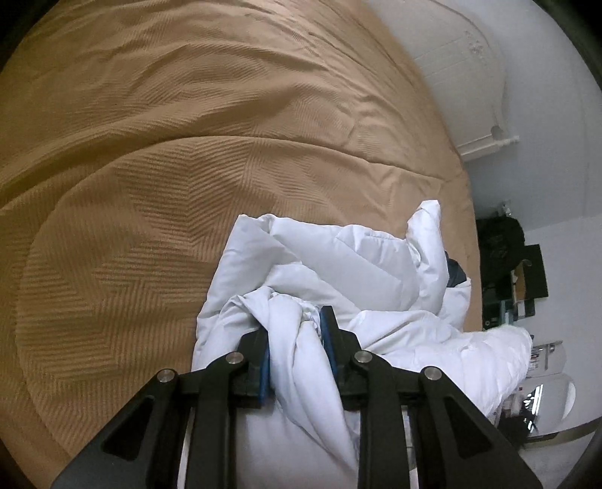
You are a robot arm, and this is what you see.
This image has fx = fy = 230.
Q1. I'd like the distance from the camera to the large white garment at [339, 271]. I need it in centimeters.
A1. 15.6cm

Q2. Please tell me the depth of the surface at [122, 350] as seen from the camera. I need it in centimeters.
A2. 7.6cm

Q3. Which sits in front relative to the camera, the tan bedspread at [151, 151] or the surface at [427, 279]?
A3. the tan bedspread at [151, 151]

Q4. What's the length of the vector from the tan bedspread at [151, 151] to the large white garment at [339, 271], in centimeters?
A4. 14.0cm

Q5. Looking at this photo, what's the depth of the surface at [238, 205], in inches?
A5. 5.2in

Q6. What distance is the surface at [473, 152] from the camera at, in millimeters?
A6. 1170mm

